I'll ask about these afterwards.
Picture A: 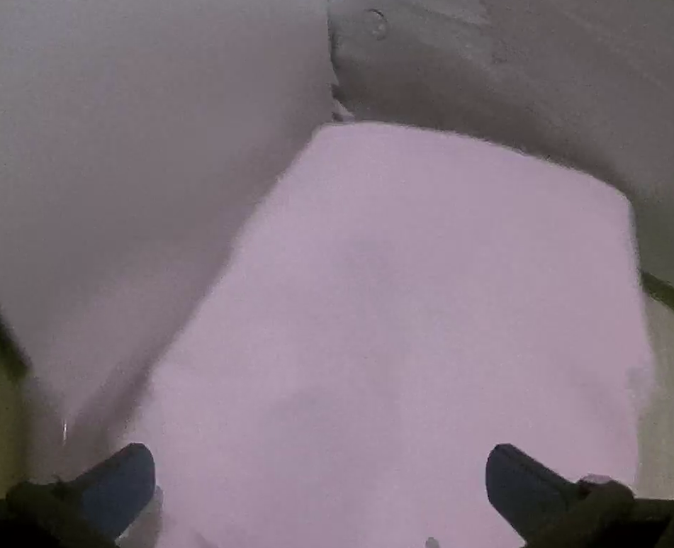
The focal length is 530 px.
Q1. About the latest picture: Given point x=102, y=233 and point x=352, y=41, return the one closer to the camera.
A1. point x=102, y=233

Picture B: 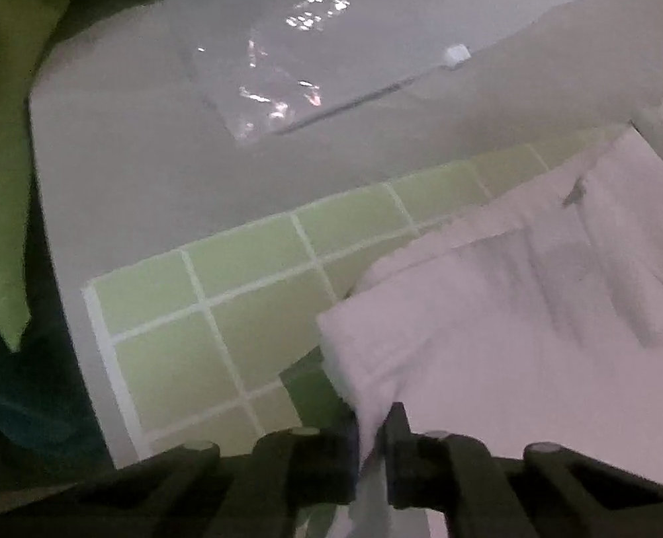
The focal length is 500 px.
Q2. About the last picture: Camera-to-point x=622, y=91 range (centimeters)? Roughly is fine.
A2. 29 centimeters

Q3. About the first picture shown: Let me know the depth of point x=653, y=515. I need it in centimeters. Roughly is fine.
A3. 8 centimeters

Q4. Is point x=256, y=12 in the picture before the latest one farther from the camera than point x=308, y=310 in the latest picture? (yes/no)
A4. yes

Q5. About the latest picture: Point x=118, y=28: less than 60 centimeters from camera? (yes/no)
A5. yes

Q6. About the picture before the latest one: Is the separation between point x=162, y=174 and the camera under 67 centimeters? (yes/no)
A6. yes

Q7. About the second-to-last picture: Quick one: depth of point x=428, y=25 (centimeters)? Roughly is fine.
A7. 30 centimeters

